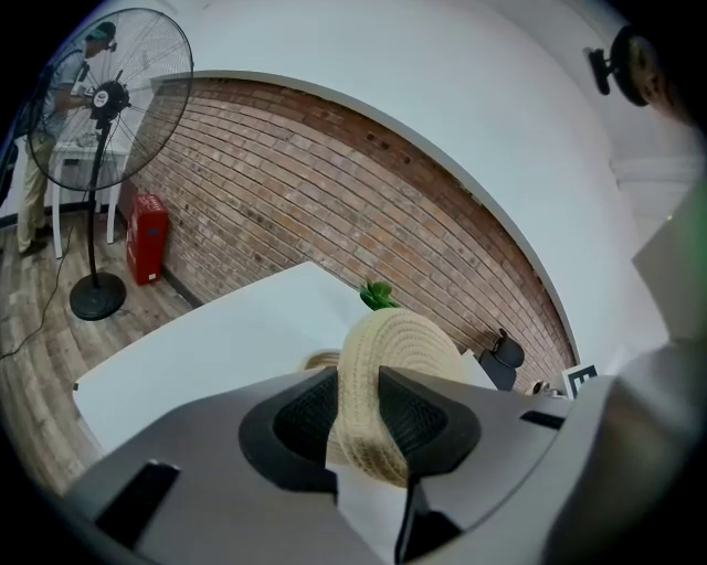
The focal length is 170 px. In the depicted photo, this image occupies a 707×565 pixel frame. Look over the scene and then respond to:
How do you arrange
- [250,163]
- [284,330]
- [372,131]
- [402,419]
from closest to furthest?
[402,419] → [284,330] → [372,131] → [250,163]

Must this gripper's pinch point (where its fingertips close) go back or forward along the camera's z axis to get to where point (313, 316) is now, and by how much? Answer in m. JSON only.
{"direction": "forward", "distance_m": 0.326}

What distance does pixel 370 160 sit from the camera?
623 mm

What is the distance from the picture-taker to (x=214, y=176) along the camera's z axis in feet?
2.136

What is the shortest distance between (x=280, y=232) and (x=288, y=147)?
409mm

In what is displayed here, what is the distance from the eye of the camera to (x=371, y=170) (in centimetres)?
63.6

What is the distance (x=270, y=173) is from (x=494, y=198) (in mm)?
987

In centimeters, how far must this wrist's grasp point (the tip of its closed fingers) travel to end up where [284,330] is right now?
27.8

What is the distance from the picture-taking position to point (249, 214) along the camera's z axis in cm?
71.3

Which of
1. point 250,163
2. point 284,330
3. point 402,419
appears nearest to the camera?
point 402,419

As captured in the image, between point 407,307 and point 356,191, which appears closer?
point 356,191

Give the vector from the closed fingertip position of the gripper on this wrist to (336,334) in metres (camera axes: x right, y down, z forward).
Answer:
(-0.058, 0.081, 0.314)

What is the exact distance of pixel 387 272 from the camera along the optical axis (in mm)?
766

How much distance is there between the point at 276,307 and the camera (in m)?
0.377

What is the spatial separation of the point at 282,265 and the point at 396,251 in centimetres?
55.0

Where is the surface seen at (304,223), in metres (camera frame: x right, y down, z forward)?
(-0.233, -0.277, 0.718)

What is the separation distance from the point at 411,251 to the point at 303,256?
504mm

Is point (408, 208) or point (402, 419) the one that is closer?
point (402, 419)

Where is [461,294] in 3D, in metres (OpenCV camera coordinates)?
(0.545, 0.053, 0.774)

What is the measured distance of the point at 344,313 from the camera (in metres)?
0.539

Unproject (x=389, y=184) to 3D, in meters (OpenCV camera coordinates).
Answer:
(0.147, -0.429, 0.650)

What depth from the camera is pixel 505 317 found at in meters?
0.794

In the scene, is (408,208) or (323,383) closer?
(323,383)

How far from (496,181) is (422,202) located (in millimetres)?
330

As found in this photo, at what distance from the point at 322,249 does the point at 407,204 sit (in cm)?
43.2

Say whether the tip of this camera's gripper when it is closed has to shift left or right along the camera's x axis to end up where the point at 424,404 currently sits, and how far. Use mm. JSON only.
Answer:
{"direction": "right", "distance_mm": 21}

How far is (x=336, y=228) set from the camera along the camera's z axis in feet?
2.360
